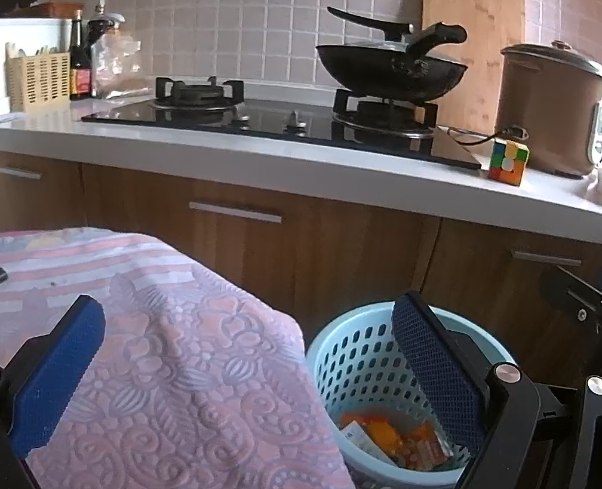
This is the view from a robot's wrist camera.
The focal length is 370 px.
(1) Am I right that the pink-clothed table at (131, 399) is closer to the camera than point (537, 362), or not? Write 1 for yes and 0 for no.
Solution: 1
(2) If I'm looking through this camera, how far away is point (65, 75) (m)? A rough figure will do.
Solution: 0.76 metres
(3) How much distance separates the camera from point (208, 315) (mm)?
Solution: 357 millimetres
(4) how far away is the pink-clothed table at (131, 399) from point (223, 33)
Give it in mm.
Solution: 998 millimetres
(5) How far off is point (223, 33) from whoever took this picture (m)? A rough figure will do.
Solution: 0.92 metres
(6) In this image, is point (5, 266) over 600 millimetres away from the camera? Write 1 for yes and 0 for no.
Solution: 0
